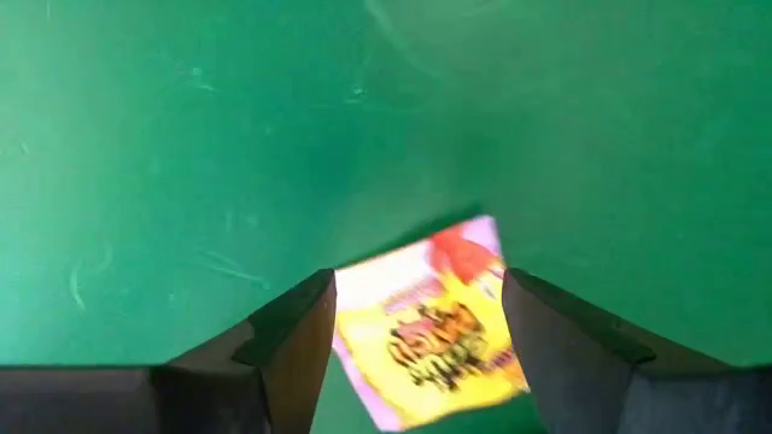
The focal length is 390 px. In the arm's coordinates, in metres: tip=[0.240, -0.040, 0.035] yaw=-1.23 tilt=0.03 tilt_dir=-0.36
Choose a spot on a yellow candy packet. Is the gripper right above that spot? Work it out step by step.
Yellow candy packet: at (422, 344)
Going straight down, the gripper lands at: (412, 231)
Error right in the image ~ 0.004 m
Error up in the image ~ -0.048 m
Image right, in the arm's axes = (cos(yaw), sin(yaw)) = (cos(-1.23), sin(-1.23)) = (0.334, -0.942)
Image up, in the arm's axes = (-sin(yaw), cos(yaw)) = (0.942, 0.334)
Move = error right * image right + error up * image up = 0.004 * (0.334, -0.942) + (-0.048) * (0.942, 0.334) = (-0.044, -0.020) m
Goal = tip + move = (0.240, -0.040) + (-0.044, -0.020) = (0.196, -0.060) m
Distance to move = sqrt((-0.044)**2 + (-0.020)**2) = 0.048 m
Lined up (within 0.02 m)? 0.048 >= 0.02, so no
